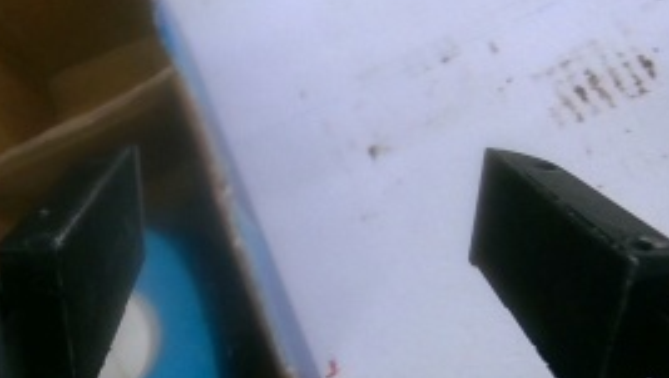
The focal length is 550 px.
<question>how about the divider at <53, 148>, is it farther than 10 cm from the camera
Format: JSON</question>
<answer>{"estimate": true}</answer>
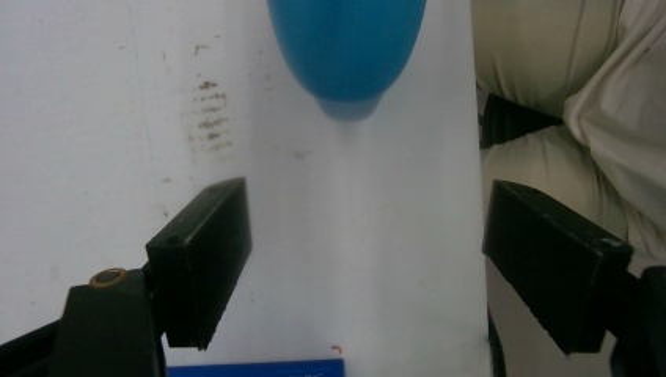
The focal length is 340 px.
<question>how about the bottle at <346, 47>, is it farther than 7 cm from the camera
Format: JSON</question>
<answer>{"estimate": true}</answer>
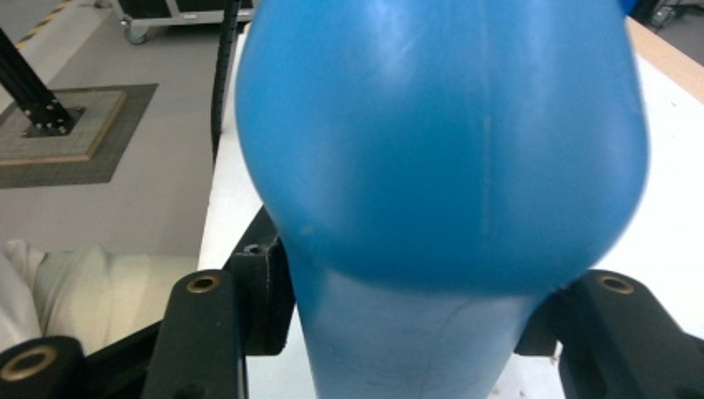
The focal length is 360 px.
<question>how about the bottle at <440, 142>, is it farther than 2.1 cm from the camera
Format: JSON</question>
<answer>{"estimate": true}</answer>
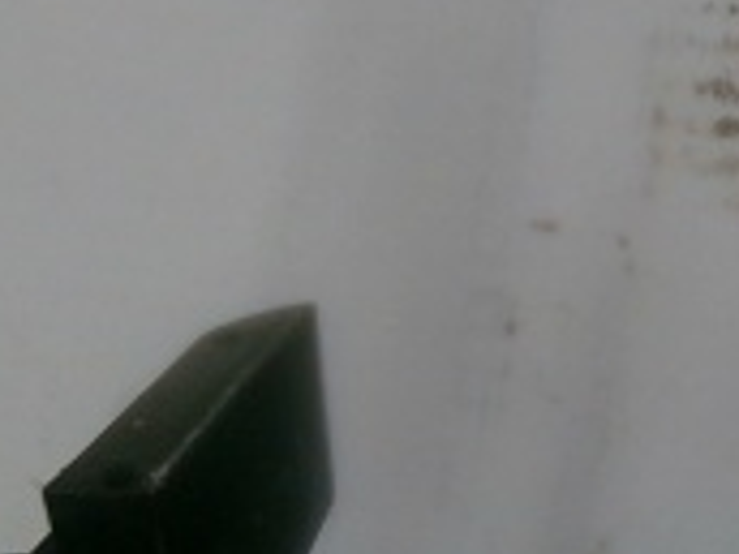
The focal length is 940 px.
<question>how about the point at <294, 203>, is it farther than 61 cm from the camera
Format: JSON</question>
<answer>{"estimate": false}</answer>
